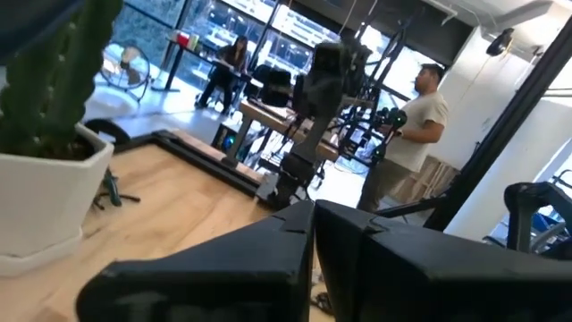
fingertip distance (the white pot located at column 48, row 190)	0.309 meters.
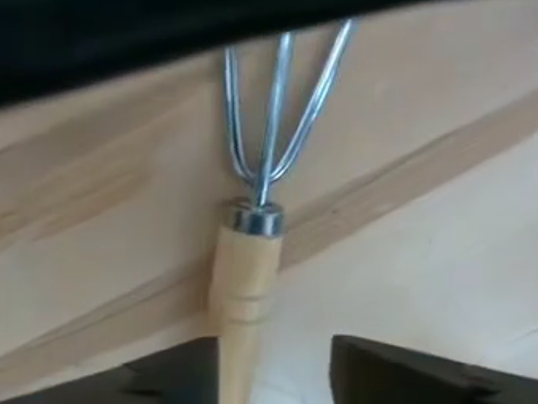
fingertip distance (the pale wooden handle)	0.041 meters.
